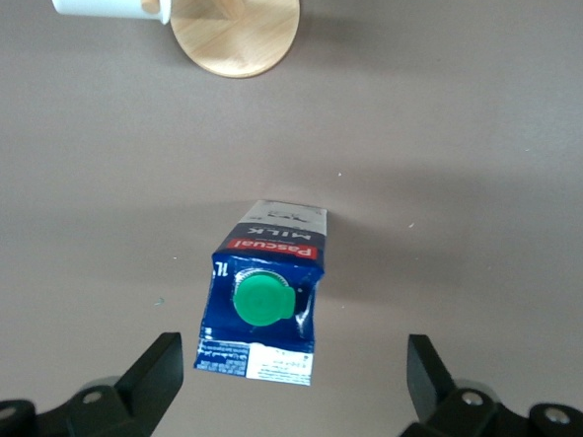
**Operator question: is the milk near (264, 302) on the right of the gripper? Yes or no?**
No.

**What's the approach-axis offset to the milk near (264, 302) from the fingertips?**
Looks like 6 centimeters.

